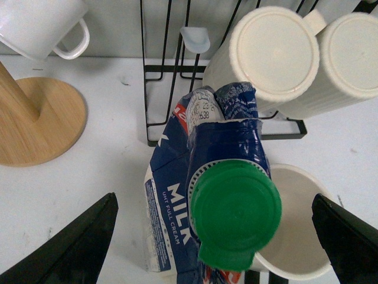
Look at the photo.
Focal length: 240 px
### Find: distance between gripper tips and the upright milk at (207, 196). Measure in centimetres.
Around 3.3 centimetres

